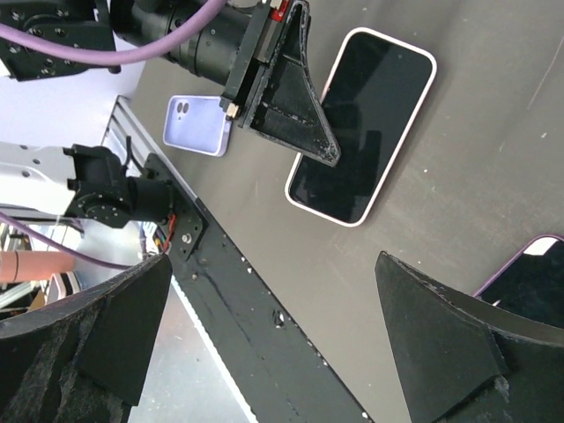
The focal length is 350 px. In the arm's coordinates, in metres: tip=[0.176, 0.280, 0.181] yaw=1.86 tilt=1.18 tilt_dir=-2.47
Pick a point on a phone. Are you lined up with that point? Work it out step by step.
Phone: pixel (381, 79)
Where the gripper would land if it went straight down: (416, 265)
Error right in the picture ≈ -0.015 m
Error up in the picture ≈ 0.157 m
Picture right, in the arm's axes = (cos(yaw), sin(yaw)) = (cos(1.86), sin(1.86)) = (-0.285, 0.958)
Picture up, in the arm's axes = (-sin(yaw), cos(yaw)) = (-0.958, -0.285)
Move = error right * picture right + error up * picture up = -0.015 * (-0.285, 0.958) + 0.157 * (-0.958, -0.285) = (-0.146, -0.059) m
Goal = tip + move = (0.176, 0.280) + (-0.146, -0.059) = (0.030, 0.221) m
Distance to move = sqrt((-0.146)^2 + (-0.059)^2) = 0.157 m
Lined up (within 0.02 m)? 0.157 >= 0.02, so no
